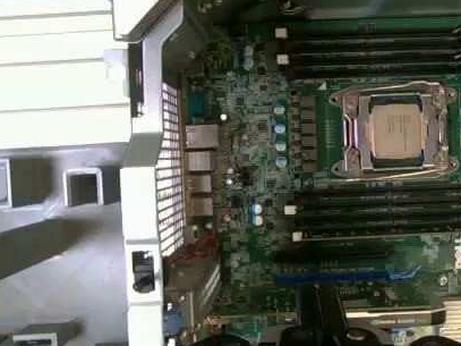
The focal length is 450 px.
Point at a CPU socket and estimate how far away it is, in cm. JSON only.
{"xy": [394, 125], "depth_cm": 34.9}
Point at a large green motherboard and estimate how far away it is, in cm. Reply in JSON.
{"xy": [455, 247], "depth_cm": 35.8}
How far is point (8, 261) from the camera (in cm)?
29.3
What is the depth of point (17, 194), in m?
0.34
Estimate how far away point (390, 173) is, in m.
0.35
